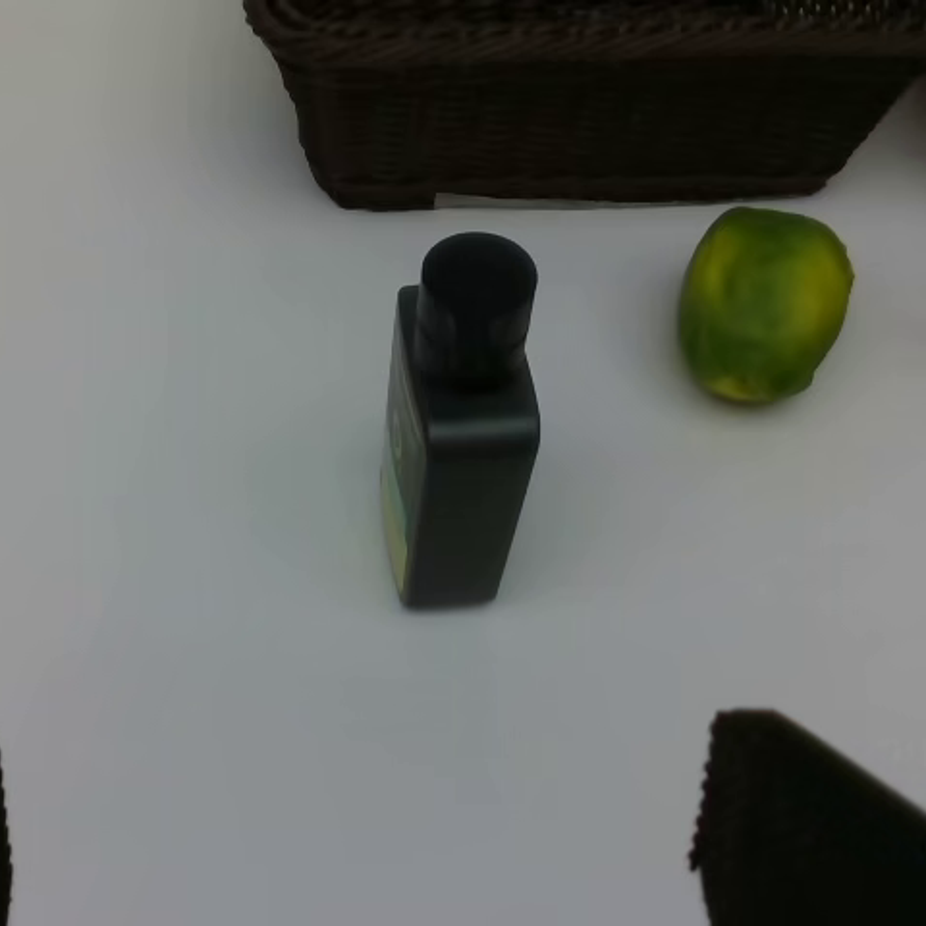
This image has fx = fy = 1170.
If a push sent the dark green pump bottle seen at 462,404 sliding away from the green fruit seen at 766,284, which direction would it head from the camera's viewpoint, left or right?

left

If a sheet slid horizontally across the camera's lens and covered the dark green pump bottle seen at 462,404 before the green fruit seen at 766,284, which side did it come in from, left or right?

left

